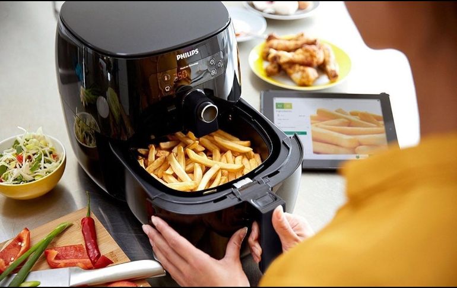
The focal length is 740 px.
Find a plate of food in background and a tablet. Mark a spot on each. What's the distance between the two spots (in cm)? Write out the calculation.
Plate of food in background: pixel (300, 63), depth ≈ 142.4 cm
Tablet: pixel (332, 124), depth ≈ 131.1 cm
Offset in the image plane ≈ 13.0 cm
Depth offset = 142.4 - 131.1 = 11.3 cm
Total distance = √(offset in the image plane² + depth offset²) = √(13.0² + 11.3²) = 17.2 cm
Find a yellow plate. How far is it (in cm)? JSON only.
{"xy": [285, 78], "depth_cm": 144.1}
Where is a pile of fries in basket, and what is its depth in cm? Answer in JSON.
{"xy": [199, 161], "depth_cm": 108.5}
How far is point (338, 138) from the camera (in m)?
1.28
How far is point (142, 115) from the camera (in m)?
1.05
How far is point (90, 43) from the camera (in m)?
1.03
